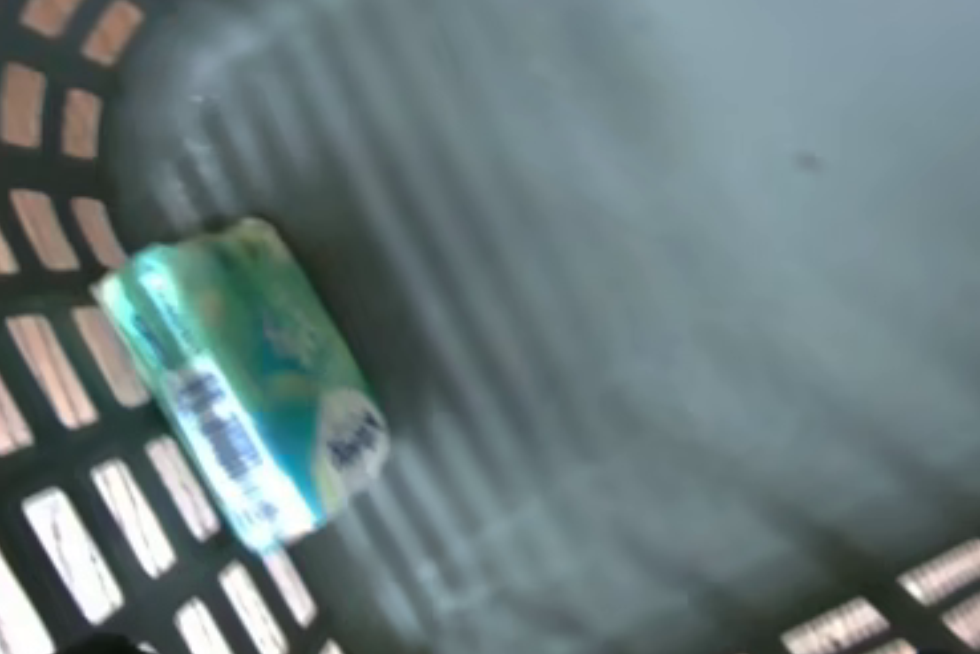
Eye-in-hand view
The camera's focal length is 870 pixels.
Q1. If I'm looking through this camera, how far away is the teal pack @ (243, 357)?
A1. The teal pack @ (243, 357) sits about 20.1cm away.

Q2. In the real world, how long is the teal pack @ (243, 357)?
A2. Estimated 7.2cm.

